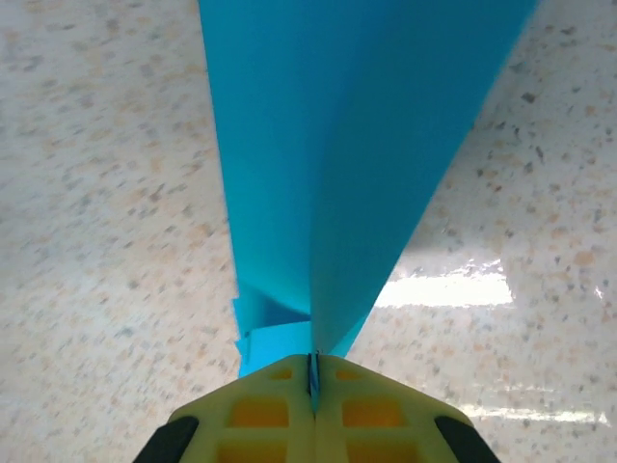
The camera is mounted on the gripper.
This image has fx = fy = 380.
How far is the paper plane at pixel (337, 145) from me, looking through this camera? -> 9.9 centimetres
How far is pixel (520, 158) from me, looking through this camera? -> 9.2 centimetres
How far is pixel (346, 429) from me, looking through this camera? -> 5.9 centimetres
How far is pixel (2, 256) from me, looking through this camera? -> 15.7 centimetres
How far is pixel (67, 271) from me, looking through this camera? -> 15.1 centimetres
How far is pixel (566, 427) from me, looking through this camera? -> 12.3 centimetres
Please report the distance between the lens and pixel (549, 347). -> 11.2 centimetres
